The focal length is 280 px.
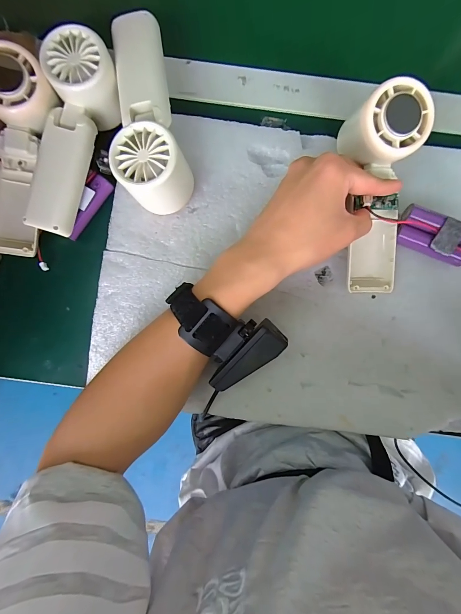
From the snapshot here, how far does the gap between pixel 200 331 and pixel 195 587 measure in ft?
0.606

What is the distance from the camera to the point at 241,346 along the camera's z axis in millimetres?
227

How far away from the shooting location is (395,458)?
1.319 feet

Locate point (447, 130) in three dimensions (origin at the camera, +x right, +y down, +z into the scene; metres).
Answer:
(0.218, -0.178, 0.284)

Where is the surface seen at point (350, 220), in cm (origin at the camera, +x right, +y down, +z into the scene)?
(9.0, -6.5, 21.2)

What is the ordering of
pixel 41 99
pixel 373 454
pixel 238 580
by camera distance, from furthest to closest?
1. pixel 373 454
2. pixel 41 99
3. pixel 238 580

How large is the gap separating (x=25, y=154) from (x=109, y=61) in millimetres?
109

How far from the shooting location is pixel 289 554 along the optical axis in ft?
0.623

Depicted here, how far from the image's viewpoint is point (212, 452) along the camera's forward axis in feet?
1.375

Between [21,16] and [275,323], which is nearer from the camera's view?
[275,323]

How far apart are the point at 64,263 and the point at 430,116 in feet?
1.120

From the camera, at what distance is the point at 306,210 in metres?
0.195

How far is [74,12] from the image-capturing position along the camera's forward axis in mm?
416

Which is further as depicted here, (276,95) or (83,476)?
(276,95)

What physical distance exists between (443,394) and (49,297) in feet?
1.277

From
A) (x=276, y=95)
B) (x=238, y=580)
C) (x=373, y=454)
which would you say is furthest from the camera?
(x=373, y=454)

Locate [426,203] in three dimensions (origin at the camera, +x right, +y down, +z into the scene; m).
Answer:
(0.197, -0.104, 0.283)

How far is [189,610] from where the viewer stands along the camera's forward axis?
0.192 m

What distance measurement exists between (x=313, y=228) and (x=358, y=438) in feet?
1.073

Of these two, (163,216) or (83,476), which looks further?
(163,216)

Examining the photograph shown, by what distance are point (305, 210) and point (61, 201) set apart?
0.208 metres

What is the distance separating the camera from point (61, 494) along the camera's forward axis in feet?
0.622

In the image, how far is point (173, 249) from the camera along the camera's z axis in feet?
0.887
